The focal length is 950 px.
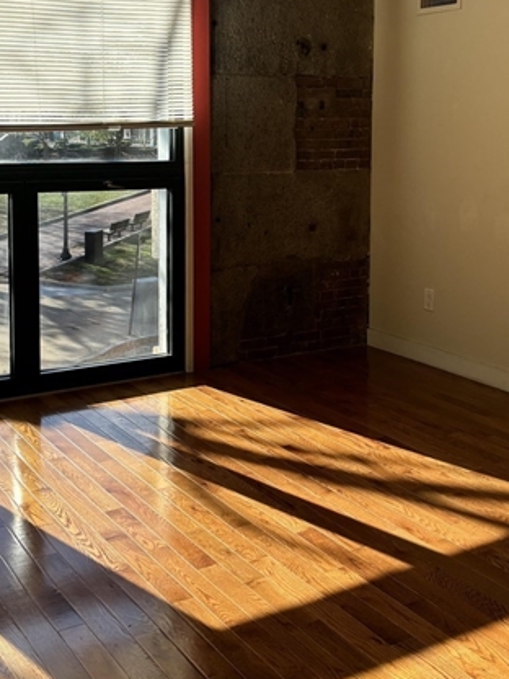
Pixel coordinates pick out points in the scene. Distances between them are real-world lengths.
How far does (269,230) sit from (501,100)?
1457 mm

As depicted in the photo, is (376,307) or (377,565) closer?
(377,565)

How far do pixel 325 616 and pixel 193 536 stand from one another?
65cm

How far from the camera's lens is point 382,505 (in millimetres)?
3547

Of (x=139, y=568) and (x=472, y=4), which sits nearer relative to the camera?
(x=139, y=568)

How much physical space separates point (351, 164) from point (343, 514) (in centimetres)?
269

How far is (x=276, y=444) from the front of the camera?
164 inches

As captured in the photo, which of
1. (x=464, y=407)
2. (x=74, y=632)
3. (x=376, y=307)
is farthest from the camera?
(x=376, y=307)

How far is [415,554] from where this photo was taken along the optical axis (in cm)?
317

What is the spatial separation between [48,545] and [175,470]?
750 mm

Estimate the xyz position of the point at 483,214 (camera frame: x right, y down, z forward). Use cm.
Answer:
(120, -65, 490)

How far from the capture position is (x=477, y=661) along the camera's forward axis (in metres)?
2.58

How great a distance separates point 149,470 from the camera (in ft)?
12.7

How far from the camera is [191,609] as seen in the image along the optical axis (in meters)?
2.85

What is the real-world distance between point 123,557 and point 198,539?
0.27m

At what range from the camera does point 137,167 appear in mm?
4875

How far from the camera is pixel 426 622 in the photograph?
2766 mm

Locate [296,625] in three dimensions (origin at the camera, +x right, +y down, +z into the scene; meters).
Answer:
(0.12, 0.79, 2.76)

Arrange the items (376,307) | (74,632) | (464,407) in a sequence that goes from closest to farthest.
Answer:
(74,632) → (464,407) → (376,307)

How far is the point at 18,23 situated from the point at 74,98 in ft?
1.44

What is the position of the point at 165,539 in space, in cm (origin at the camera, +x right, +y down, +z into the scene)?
(-30, 66, 328)

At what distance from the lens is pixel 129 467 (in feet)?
12.7

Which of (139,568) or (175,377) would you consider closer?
(139,568)
